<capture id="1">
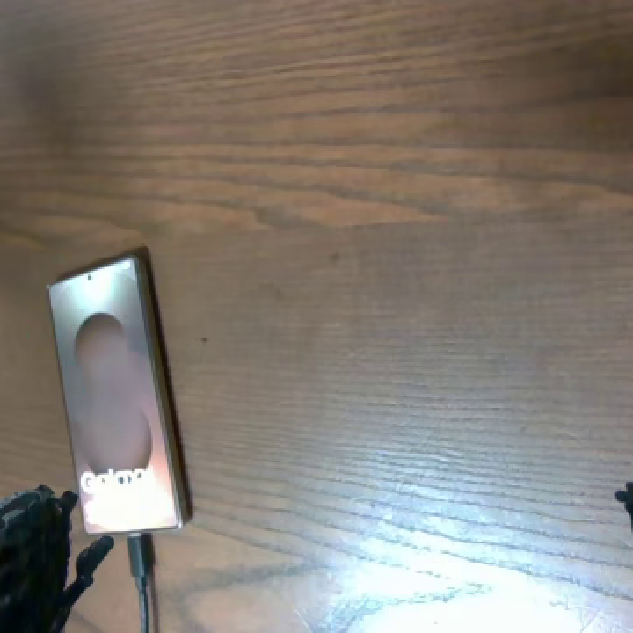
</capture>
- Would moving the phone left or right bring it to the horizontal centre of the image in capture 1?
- Right.
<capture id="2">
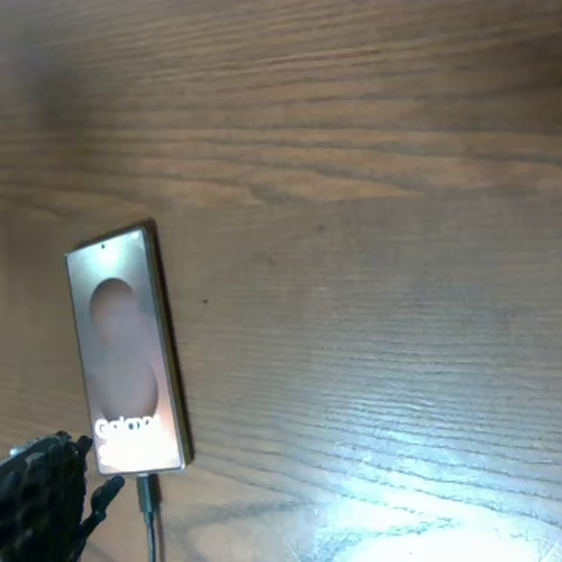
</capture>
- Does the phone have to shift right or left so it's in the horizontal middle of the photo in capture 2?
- Right.
